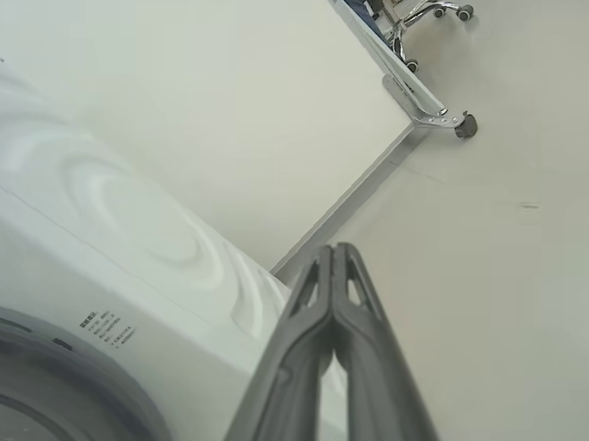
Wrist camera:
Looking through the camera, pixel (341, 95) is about 98.7cm away.
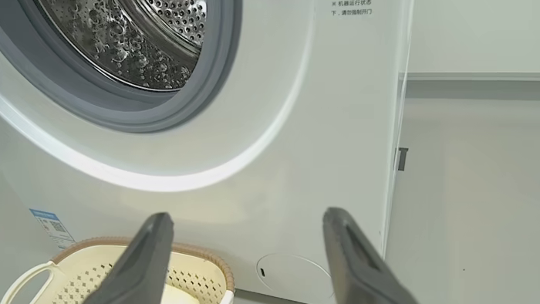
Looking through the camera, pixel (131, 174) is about 48.5cm away.
